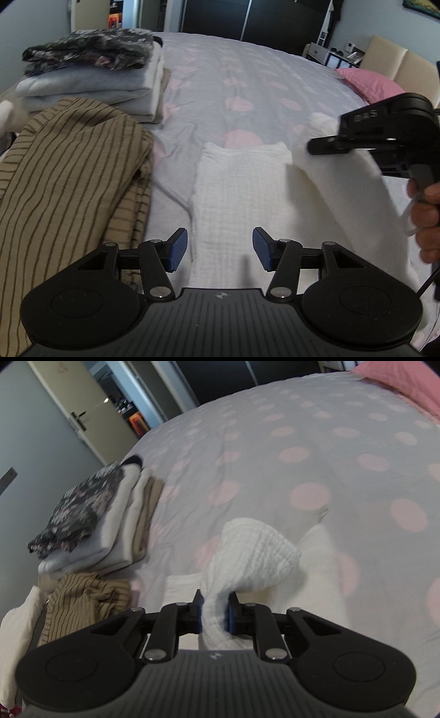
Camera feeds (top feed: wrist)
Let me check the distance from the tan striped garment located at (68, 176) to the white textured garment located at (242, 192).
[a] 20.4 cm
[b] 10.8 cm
a
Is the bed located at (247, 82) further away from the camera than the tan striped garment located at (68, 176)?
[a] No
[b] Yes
b
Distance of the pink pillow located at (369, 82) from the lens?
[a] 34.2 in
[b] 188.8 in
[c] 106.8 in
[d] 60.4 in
a
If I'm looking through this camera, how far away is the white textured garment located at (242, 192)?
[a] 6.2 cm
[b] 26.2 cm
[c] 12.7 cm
b
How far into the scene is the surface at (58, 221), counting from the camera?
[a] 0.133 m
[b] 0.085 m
a
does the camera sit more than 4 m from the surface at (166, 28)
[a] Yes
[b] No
b
